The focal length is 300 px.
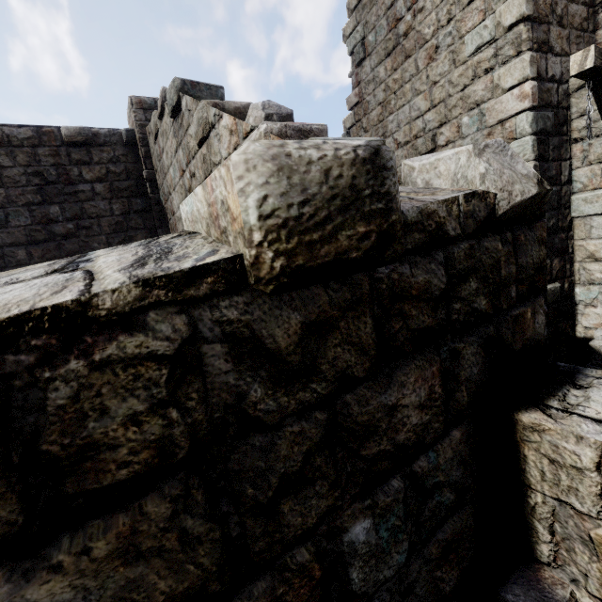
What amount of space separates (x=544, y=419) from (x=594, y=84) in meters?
4.12

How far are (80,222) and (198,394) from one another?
380 inches

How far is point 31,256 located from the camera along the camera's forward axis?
306 inches

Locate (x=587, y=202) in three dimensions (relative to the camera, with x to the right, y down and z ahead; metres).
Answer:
(4.98, -1.71, 5.23)

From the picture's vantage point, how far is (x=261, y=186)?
854 mm

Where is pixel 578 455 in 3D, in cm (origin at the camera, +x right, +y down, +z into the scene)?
(133, 74, 144)

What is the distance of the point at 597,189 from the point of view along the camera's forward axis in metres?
5.11

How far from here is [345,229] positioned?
101 centimetres

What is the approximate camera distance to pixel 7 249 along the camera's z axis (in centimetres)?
754

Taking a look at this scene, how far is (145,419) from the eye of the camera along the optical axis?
2.66 ft

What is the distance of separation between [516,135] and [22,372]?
674cm

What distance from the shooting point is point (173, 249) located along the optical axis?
3.39 feet

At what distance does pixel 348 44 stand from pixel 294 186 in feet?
32.5

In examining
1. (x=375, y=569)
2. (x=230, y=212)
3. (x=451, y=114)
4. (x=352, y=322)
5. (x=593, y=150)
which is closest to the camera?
(x=230, y=212)

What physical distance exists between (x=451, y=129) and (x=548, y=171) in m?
1.98

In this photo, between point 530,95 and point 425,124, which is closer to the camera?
point 530,95

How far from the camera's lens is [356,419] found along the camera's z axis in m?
1.20

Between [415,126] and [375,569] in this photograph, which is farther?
[415,126]

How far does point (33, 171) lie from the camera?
7703mm

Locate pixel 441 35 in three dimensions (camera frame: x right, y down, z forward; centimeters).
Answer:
(272, -515, 583)

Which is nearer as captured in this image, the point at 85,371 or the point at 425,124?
the point at 85,371

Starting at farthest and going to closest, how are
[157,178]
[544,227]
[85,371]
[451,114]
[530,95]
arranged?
[157,178] → [451,114] → [530,95] → [544,227] → [85,371]

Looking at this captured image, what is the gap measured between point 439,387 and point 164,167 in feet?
27.0
